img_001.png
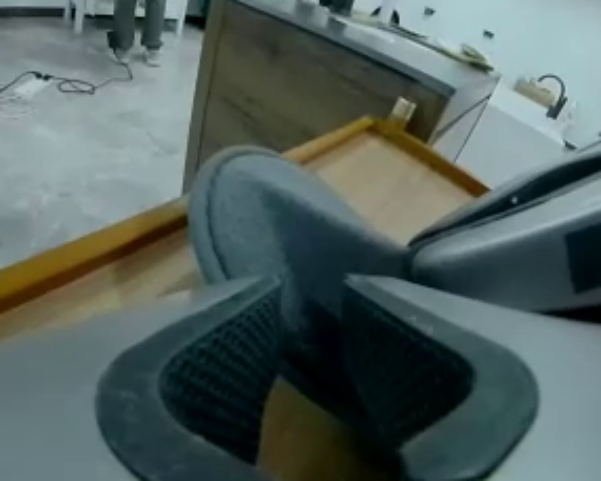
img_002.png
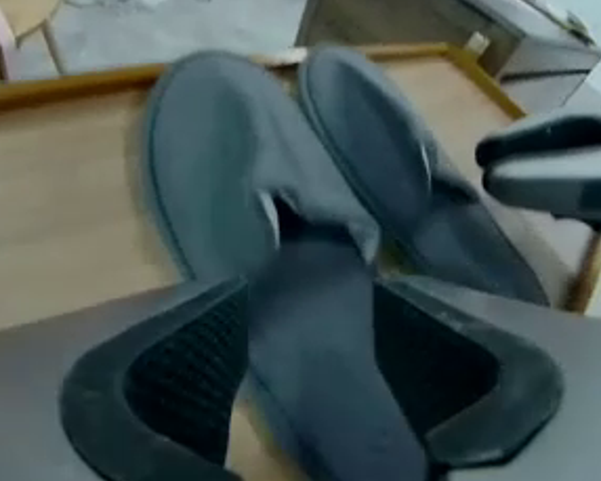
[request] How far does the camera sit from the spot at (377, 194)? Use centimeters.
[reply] 19.4 centimeters
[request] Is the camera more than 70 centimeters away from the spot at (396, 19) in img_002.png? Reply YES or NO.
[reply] NO
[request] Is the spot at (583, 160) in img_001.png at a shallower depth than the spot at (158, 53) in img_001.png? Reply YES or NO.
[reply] YES
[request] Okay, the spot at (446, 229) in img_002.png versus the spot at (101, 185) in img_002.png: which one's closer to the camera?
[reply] The spot at (101, 185) in img_002.png
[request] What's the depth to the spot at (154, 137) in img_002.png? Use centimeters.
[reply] 14.9 centimeters
